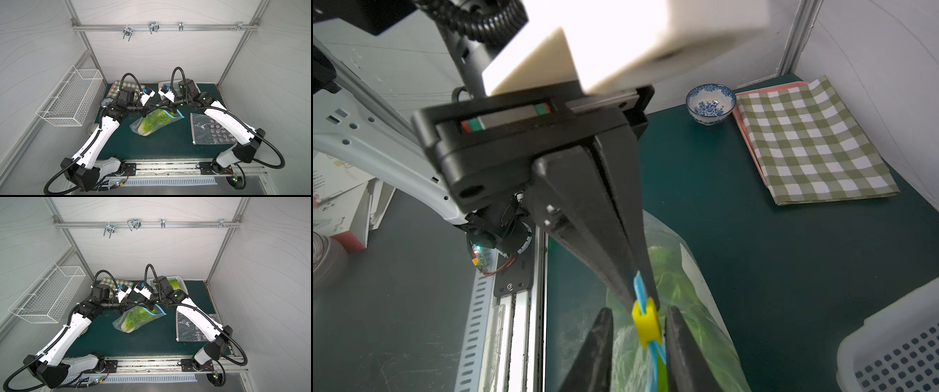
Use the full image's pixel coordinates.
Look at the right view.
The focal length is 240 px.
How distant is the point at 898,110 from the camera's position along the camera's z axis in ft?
1.44

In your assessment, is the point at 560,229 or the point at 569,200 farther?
the point at 560,229

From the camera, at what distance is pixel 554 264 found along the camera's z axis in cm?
48.7

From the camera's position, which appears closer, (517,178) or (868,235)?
(517,178)

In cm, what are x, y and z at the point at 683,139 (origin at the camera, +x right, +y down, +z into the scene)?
(15.1, -13.9, 60.9)

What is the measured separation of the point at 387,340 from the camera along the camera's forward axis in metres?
0.46

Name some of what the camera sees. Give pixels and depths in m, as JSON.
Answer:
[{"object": "glazed bowl", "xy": [710, 107], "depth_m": 0.614}, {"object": "woven checked cloth", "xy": [808, 145], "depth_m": 0.525}]

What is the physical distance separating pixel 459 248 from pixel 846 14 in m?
0.97

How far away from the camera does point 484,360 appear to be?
41.5cm

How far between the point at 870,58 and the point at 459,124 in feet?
2.36

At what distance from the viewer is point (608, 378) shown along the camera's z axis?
0.260 ft

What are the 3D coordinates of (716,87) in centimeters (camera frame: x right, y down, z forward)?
(24.1, -26.8, 61.4)

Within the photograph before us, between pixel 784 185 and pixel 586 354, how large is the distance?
1.738 feet

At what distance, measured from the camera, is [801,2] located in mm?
540

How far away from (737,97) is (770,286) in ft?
1.52

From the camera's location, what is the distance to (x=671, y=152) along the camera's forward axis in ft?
1.94

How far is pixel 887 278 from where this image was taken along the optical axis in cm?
37.5

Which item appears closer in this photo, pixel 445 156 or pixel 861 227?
pixel 445 156
